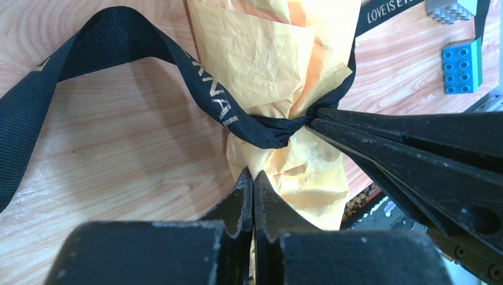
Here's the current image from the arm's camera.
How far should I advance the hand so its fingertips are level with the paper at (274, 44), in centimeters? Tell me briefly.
1.7cm in the pointing direction.
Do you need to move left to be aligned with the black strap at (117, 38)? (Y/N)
Y
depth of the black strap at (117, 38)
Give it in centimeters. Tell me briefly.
Maybe 11.0cm.
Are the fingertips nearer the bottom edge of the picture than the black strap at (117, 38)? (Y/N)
Y.
